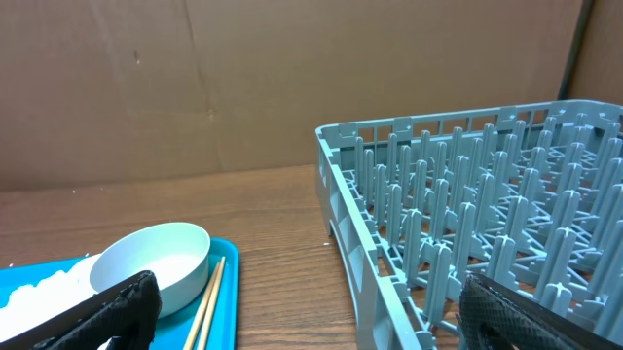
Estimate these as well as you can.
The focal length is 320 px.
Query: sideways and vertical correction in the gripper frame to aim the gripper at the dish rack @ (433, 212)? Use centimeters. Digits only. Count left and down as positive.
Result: -13.9, 11.6
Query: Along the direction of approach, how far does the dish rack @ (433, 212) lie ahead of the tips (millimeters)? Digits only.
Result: 234
